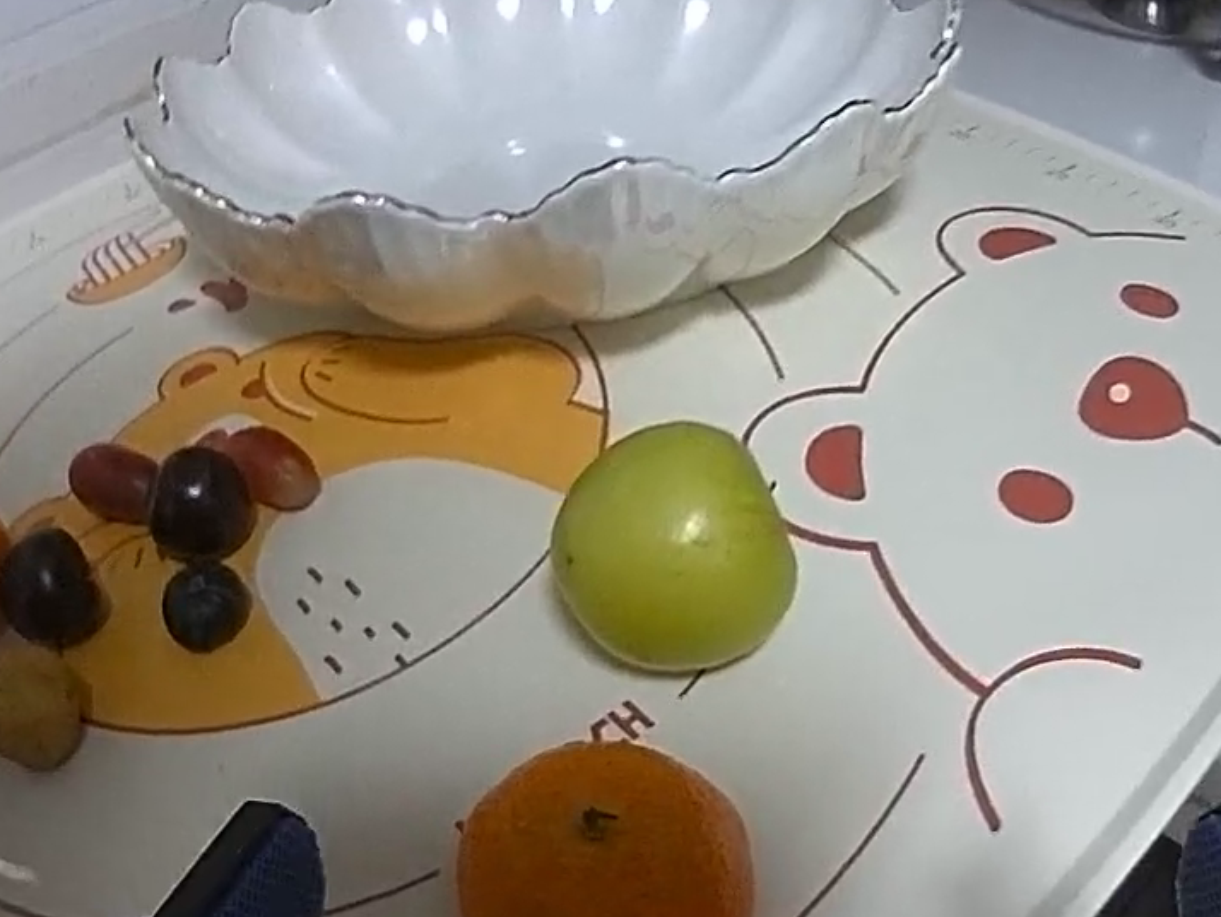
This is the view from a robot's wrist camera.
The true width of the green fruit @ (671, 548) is 43 mm.
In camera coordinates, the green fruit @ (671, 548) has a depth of 191 mm.
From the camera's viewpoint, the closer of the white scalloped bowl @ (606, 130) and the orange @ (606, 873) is the orange.
